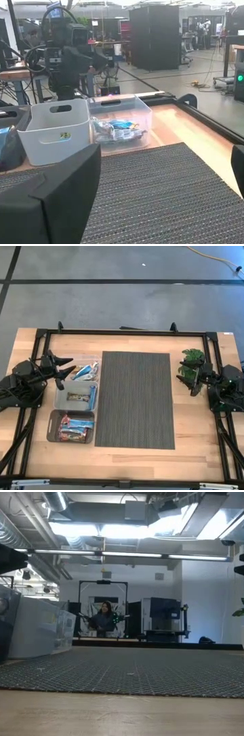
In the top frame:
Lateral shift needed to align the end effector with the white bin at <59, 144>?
0.189m left.

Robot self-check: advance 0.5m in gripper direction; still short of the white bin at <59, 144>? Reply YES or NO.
NO.

